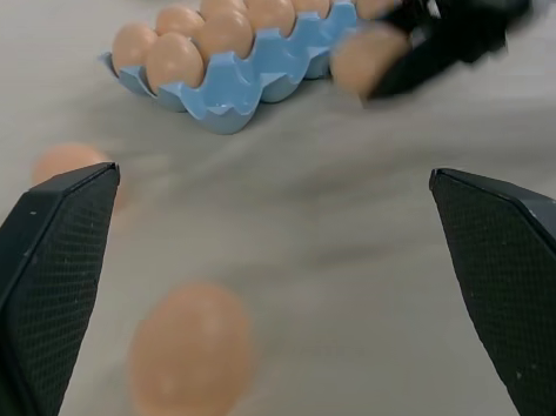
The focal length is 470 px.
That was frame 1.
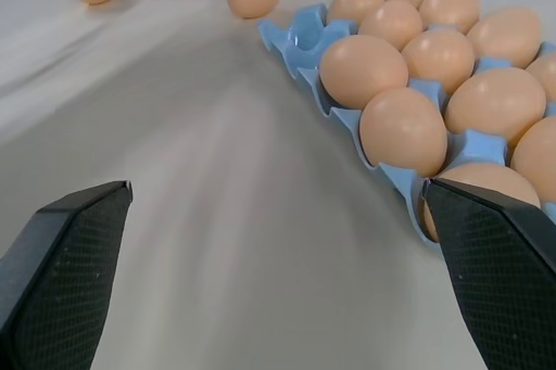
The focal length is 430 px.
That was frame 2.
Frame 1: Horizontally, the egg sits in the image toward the left.
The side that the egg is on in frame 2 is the right.
